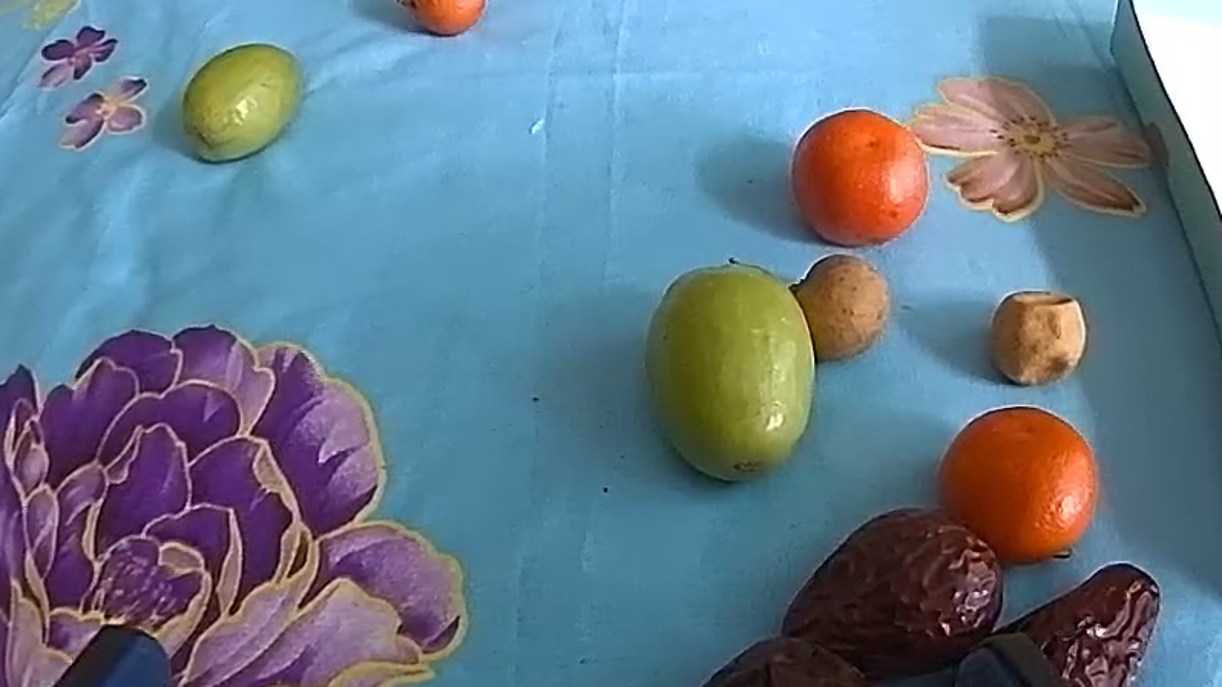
Prompt: need width of the green fruit seen at (732, 347)
A rough figure will do.
Response: 37mm

Prompt: Say how far the green fruit seen at (732, 347) is from the small orange seen at (1020, 479). A rough figure will do.
Response: 69mm

Prompt: Camera-to-green fruit seen at (732, 347) range? A rough figure will do.
Response: 202mm

